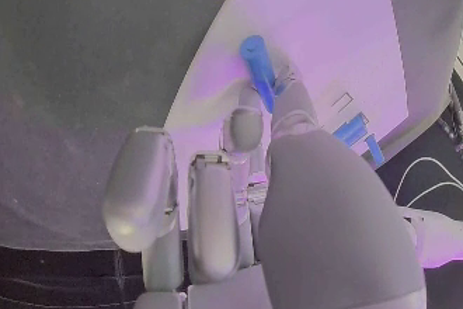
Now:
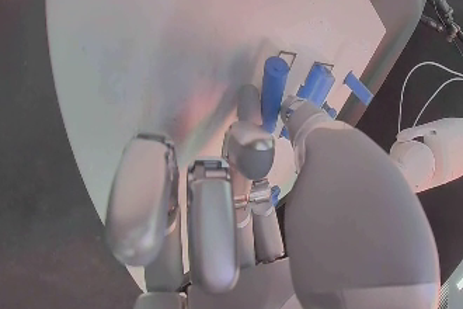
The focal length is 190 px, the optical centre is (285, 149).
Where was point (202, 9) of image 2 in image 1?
[323, 36]
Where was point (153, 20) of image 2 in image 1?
[300, 22]
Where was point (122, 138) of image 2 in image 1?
[232, 77]
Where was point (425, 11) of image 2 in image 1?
[443, 116]
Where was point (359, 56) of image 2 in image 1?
[383, 125]
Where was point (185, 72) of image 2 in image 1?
[293, 66]
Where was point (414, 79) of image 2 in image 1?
[417, 168]
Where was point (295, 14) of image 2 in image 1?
[361, 71]
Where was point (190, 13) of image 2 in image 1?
[317, 33]
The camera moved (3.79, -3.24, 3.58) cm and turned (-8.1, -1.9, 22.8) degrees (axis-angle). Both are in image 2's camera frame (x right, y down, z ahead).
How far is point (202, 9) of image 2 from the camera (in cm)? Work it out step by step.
In image 1: (323, 36)
Lens distortion: too large to triangulate
Estimated depth ~ 7.2 cm
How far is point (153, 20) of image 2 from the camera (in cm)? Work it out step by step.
In image 1: (300, 22)
Lens distortion: too large to triangulate
Estimated depth ~ 5.9 cm
